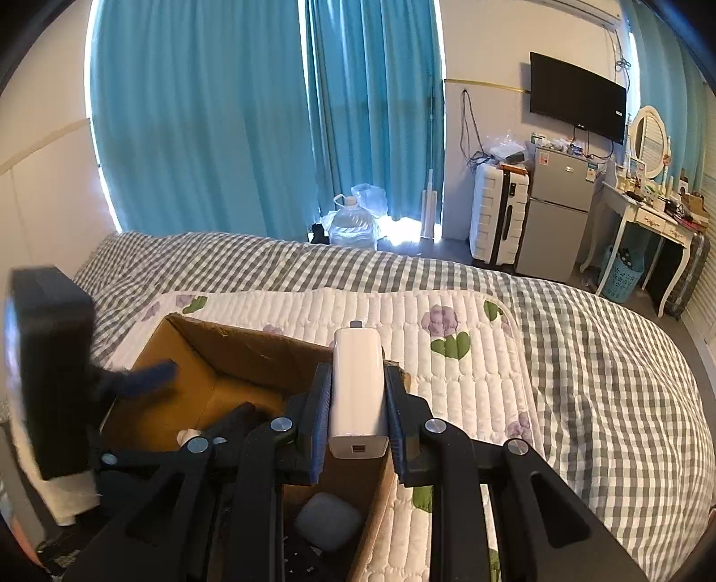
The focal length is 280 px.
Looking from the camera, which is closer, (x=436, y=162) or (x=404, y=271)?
(x=404, y=271)

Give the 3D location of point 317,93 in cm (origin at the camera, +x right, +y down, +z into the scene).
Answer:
(-29.9, -151.1, 157.9)

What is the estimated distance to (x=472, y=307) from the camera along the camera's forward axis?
31.7cm

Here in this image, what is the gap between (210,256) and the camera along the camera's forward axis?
462mm

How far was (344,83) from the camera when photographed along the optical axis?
1.536 meters

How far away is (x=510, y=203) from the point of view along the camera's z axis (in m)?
1.268

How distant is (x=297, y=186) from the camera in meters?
1.738

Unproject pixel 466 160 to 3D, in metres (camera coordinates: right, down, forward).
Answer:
(0.726, -0.948, 1.584)

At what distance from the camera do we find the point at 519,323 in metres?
0.301

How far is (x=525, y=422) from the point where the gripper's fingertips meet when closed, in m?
0.196

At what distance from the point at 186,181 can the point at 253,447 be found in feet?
4.244

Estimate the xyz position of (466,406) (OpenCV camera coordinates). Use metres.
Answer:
(0.104, 0.102, 0.239)

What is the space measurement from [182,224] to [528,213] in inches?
69.44

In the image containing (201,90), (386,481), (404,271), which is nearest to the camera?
(386,481)

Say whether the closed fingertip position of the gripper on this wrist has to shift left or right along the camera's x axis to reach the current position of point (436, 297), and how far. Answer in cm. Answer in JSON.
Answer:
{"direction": "right", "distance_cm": 9.6}

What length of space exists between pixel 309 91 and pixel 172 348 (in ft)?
6.768

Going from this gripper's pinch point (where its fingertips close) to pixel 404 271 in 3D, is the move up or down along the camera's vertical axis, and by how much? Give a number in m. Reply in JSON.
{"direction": "up", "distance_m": 0.079}

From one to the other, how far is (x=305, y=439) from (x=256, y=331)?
13.9 cm

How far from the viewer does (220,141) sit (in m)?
1.036

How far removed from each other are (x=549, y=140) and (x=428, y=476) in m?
1.811

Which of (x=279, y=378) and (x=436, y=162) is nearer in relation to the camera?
(x=279, y=378)

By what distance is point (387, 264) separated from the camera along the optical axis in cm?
40.1

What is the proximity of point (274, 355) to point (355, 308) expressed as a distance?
15.2 cm

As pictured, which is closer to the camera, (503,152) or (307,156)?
(503,152)

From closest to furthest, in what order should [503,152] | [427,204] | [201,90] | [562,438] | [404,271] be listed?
[562,438]
[404,271]
[201,90]
[503,152]
[427,204]

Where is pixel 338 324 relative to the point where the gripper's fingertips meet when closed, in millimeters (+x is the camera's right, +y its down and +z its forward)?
(-25, -9, 196)
